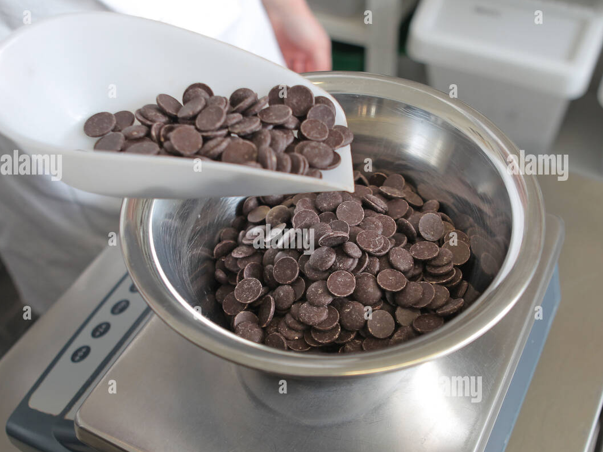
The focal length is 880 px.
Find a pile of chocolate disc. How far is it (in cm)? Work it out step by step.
Location: (343, 268)
Edge pixels: (215, 277), (470, 257)
Size in the image = √((470 - 215)² + (277 - 257)²) = 256 px
True size ≈ 15.2 cm
Distance = focal length · true size / size in the image = 880 · 15.2 / 256 = 52.2 cm
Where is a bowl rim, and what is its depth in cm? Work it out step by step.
Location: (389, 355)
Edge pixels: (161, 316), (542, 201)
Size in the image = √((542 - 161)² + (316 - 201)²) = 398 px
True size ≈ 20.9 cm
Distance = focal length · true size / size in the image = 880 · 20.9 / 398 = 46.2 cm
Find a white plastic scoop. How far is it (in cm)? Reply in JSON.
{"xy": [129, 80], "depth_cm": 53.7}
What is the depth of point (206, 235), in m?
0.552
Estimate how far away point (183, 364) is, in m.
0.544
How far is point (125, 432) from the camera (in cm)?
52.2
